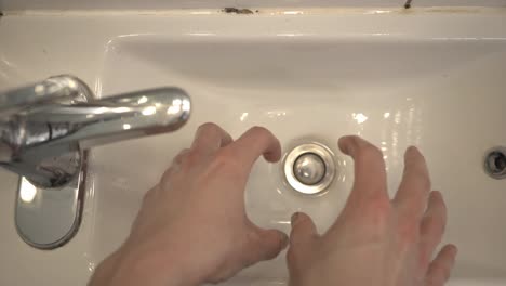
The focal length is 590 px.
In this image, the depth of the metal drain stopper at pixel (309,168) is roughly 27.9 in.
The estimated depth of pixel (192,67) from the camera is 26.5 in.
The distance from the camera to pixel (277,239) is 23.7 in.
